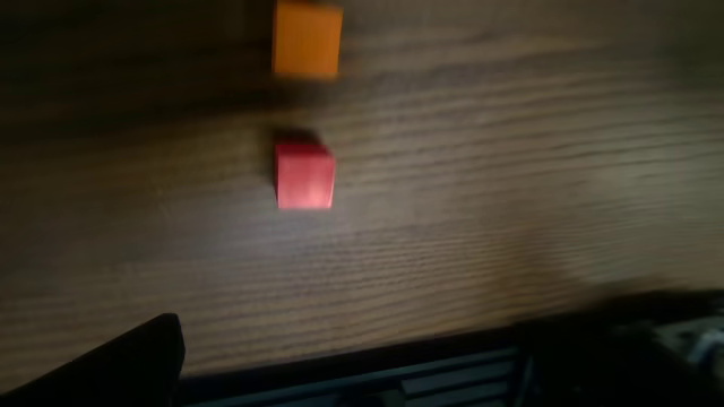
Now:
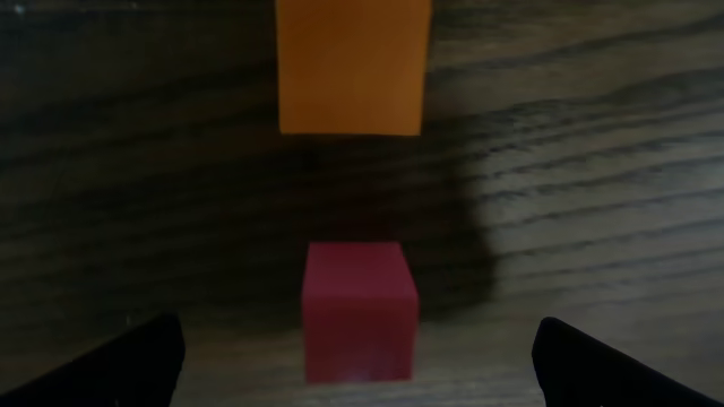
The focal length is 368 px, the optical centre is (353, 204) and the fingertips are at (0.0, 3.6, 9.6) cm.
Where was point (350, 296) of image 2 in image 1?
[302, 155]
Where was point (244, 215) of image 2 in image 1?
[239, 123]
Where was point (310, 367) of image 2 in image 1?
[280, 199]
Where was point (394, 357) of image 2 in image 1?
[323, 189]
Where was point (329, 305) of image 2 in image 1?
[292, 160]
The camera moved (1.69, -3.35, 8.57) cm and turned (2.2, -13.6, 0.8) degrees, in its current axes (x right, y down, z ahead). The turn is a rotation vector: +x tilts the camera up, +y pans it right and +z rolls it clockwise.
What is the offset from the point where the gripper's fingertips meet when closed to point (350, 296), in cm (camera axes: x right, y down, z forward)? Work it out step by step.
Same point in image 1: (302, 155)
Lens distortion: small
Corrected for the turn = (302, 155) rotated by (-2.2, 13.6, -0.8) degrees = (389, 170)
Shift in y = 170 - 296 = -126 px
Pixels from centre = 170 - 204 = -34 px
Depth = (focal length · move down - pixels from centre · move ahead) / shift = (368 · (-3.35) - (-34) · 8.57) / (-126) = (-1232.8 - (-291.38)) / (-126) = -941.42 / (-126) = 7.5 cm
Right of the camera = (x - centre x) · depth / focal length = (350 - 353) · 7.5 / 368 = -0.1 cm
Down from the camera = (y - centre y) · depth / focal length = (296 - 204) · 7.5 / 368 = 1.9 cm
Offset = (right, down, depth) - fingertips = (-0.1, 1.9, 7.5) - (0.0, 3.6, 9.6) = (-0.1, -1.7, -2.1) cm
Is that point where the fingertips would close? no
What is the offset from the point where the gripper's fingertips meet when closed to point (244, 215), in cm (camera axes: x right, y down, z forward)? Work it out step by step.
Same point in image 1: (239, 123)
Lens distortion: small
Corrected for the turn = (239, 123) rotated by (-2.2, 13.6, -0.8) degrees = (329, 142)
Shift in x = 329 - 244 = 85 px
Pixels from centre = 329 - 353 = -24 px
Depth = (focal length · move right - pixels from centre · move ahead) / shift = (368 · 1.69 - (-24) · 8.57) / 85 = (621.92 - (-205.68)) / 85 = 827.6 / 85 = 9.7 cm
Right of the camera = (x - centre x) · depth / focal length = (244 - 353) · 9.7 / 368 = -2.9 cm
Down from the camera = (y - centre y) · depth / focal length = (215 - 204) · 9.7 / 368 = 0.3 cm
Offset = (right, down, depth) - fingertips = (-2.9, 0.3, 9.7) - (0.0, 3.6, 9.6) = (-2.9, -3.3, 0.1) cm
Is that point where the fingertips would close? no
